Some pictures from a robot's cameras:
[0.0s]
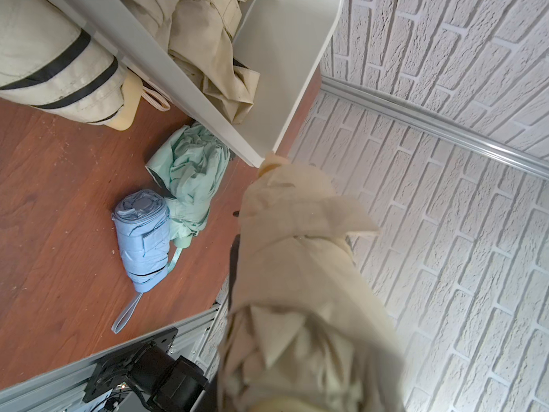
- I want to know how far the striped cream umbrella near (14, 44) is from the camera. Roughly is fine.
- Looks like 164 mm.
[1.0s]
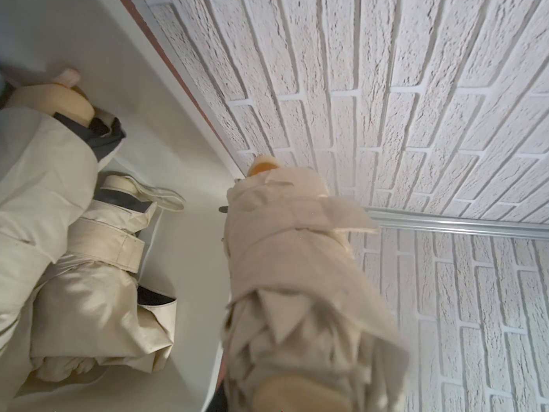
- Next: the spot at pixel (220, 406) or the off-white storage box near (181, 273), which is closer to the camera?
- the spot at pixel (220, 406)
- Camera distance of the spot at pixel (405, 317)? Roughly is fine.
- About 643 mm.
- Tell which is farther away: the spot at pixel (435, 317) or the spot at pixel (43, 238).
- The spot at pixel (435, 317), it's more distant.
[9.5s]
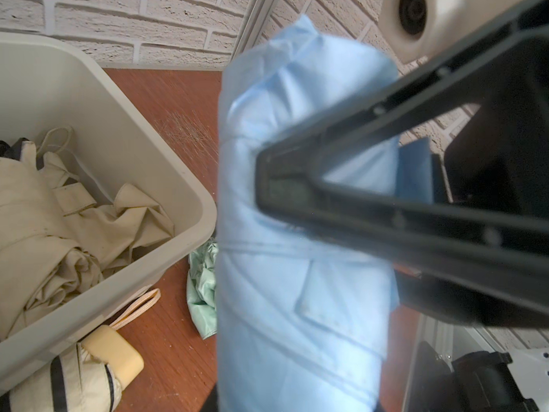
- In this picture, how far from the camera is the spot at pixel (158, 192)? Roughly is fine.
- Roughly 248 mm.
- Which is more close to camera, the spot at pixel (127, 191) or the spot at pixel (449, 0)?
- The spot at pixel (449, 0) is closer to the camera.
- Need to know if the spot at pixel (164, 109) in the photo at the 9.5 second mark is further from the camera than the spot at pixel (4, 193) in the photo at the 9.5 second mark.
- yep
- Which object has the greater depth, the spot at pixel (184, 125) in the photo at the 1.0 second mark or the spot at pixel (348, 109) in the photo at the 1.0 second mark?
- The farther one is the spot at pixel (348, 109) in the photo at the 1.0 second mark.
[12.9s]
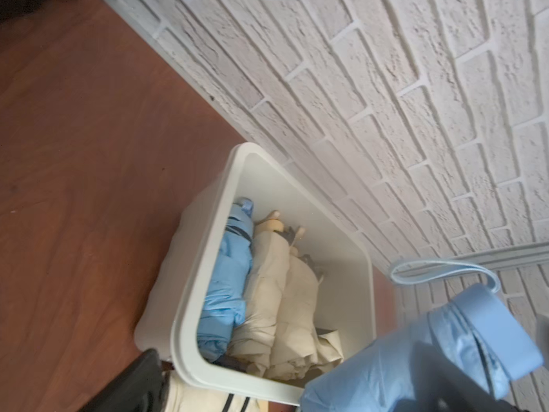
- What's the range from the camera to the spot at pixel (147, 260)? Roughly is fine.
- I'd estimate 321 mm.
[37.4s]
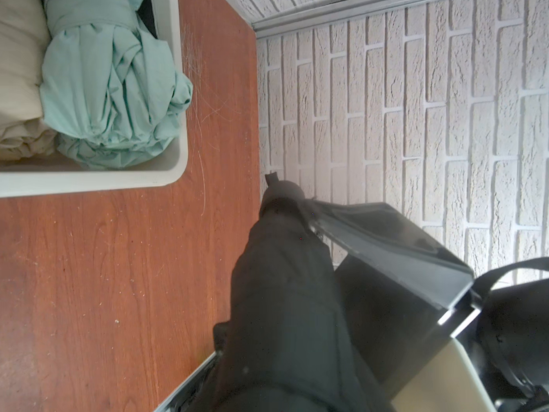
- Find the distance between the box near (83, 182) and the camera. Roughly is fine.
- The box near (83, 182) sits about 189 mm away.
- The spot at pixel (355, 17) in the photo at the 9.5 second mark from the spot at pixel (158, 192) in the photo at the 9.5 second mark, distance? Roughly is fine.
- Looks like 548 mm.
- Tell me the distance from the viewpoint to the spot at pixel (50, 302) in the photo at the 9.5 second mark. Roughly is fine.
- 185 mm, roughly.
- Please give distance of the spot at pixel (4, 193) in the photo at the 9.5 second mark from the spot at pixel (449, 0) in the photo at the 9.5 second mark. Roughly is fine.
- 278 mm
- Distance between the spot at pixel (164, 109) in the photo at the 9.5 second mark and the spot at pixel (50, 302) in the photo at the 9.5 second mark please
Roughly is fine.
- I'd say 369 mm.
